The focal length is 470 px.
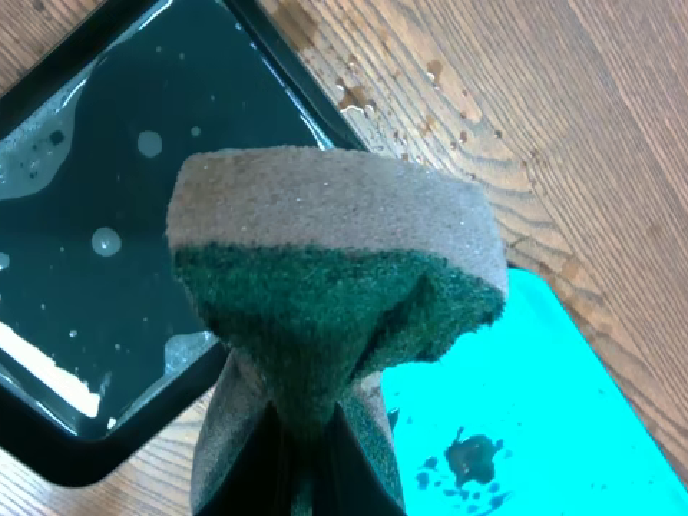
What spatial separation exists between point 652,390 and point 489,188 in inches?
9.77

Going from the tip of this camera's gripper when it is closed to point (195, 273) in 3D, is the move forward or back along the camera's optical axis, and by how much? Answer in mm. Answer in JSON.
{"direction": "back", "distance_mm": 28}

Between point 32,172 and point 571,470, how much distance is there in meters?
0.468

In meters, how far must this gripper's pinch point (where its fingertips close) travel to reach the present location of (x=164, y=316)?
0.220

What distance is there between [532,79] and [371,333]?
0.303 m

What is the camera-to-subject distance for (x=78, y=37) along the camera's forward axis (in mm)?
218

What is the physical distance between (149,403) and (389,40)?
27.7 cm

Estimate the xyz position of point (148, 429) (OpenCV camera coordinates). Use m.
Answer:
(-0.122, 0.107, 0.280)

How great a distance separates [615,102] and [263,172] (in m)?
0.353

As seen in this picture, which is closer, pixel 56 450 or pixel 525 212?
pixel 56 450

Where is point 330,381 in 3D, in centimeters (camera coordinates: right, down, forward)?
(-0.2, 2.0, 7.5)

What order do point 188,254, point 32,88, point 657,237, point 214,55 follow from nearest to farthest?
1. point 188,254
2. point 32,88
3. point 214,55
4. point 657,237

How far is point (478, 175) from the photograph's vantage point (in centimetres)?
32.8

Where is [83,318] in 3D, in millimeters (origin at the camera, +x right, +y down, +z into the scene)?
(-161, 38, 274)

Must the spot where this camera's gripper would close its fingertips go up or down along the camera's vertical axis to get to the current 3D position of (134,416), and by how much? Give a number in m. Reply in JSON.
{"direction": "down", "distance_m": 0.071}

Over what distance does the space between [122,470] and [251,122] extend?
0.831 feet

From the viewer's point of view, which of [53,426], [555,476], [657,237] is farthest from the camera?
[555,476]

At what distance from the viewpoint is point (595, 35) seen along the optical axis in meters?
0.325

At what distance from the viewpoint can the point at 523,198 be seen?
342 millimetres

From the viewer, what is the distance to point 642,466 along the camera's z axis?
0.439m

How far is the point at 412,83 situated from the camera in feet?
0.983

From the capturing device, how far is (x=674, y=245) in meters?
0.388

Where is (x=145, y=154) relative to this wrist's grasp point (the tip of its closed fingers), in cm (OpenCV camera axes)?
(-10.5, -9.4, 16.6)

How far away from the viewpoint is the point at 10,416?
10.34 inches

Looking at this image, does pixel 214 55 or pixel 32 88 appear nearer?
pixel 32 88

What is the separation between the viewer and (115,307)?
27.8 centimetres

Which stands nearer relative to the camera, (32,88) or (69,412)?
(32,88)
